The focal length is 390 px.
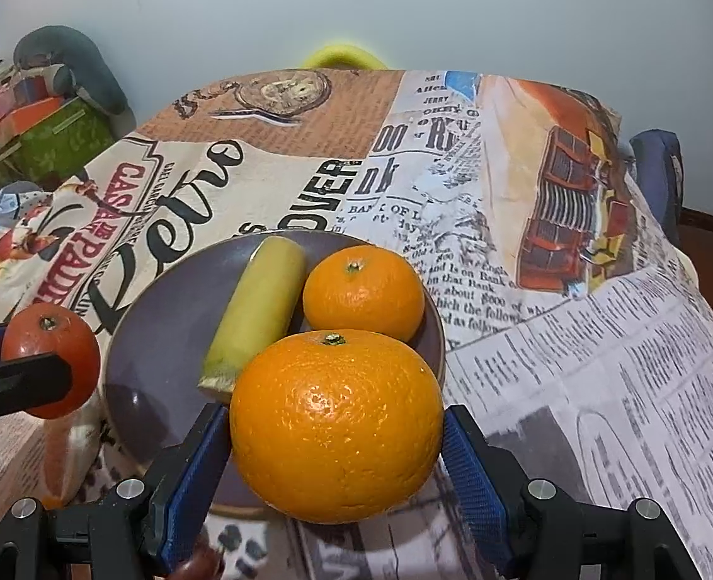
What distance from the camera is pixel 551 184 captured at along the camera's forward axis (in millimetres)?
313

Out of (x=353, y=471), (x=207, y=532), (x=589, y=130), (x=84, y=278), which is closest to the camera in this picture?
(x=353, y=471)

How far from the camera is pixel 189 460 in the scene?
0.263 feet

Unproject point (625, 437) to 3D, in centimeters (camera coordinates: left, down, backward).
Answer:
(-14.7, 7.6, -16.2)

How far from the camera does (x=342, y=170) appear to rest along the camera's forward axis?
374 mm

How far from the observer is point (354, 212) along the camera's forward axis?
0.325m

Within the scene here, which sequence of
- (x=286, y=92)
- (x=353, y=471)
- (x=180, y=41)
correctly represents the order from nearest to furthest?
(x=353, y=471) → (x=286, y=92) → (x=180, y=41)

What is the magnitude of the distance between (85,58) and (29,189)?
90.6 cm

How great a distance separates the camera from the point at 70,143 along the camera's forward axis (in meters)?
1.119

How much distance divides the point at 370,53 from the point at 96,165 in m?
0.998

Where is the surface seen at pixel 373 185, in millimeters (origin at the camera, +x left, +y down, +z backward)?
(-16, -95, -346)

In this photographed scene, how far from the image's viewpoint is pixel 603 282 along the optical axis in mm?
238

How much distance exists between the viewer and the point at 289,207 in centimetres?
34.0

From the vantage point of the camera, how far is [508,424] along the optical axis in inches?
7.04

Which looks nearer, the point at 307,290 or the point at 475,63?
the point at 307,290

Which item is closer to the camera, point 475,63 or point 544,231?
point 544,231

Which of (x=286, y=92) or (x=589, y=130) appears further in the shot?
(x=286, y=92)

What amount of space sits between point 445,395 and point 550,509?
0.422 feet

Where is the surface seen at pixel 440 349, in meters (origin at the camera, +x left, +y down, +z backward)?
(-0.045, 0.031, -0.201)

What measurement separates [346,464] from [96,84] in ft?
5.377

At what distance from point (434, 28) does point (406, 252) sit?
3.516 ft

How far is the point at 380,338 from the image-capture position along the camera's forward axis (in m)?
0.112

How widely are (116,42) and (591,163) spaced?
62.86 inches
